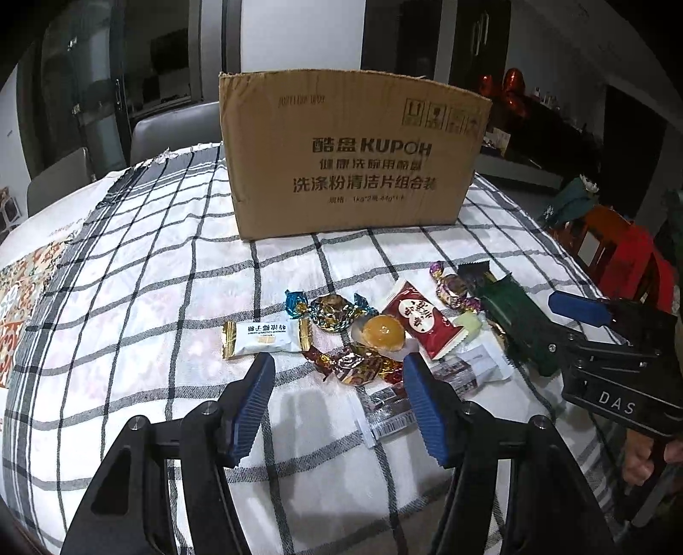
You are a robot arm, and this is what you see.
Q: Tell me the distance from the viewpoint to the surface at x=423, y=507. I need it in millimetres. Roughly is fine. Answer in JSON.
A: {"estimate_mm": 96}
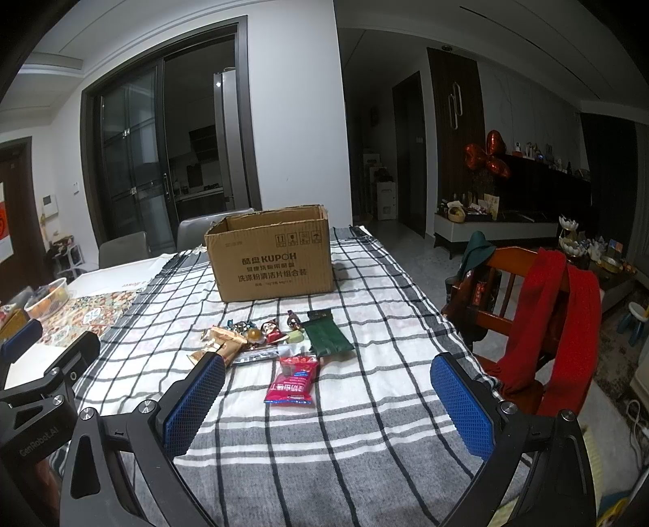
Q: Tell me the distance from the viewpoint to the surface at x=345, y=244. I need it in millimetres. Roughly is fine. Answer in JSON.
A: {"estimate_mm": 753}
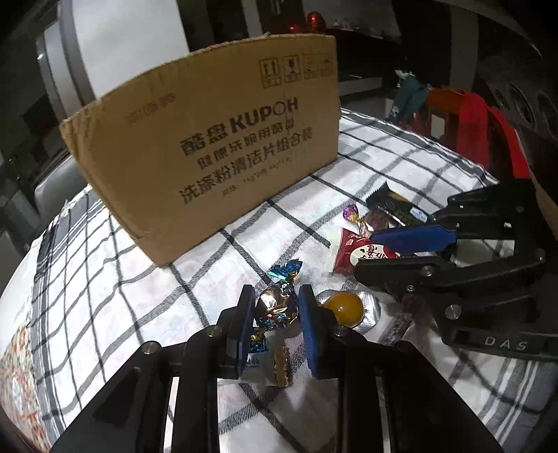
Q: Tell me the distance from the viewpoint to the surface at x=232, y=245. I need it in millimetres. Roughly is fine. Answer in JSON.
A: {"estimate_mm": 183}
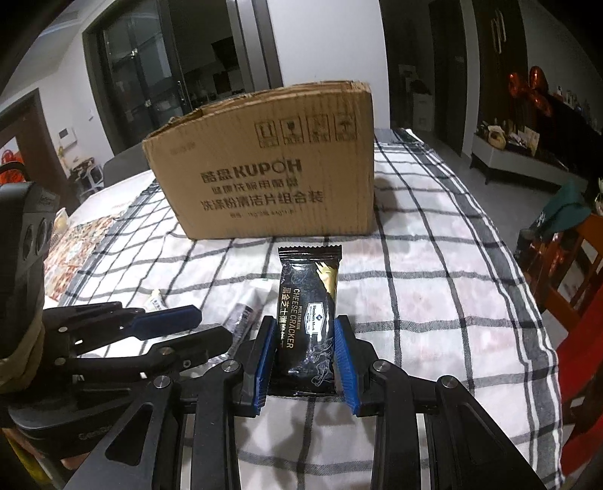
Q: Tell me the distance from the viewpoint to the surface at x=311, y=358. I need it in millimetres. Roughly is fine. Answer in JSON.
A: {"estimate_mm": 111}
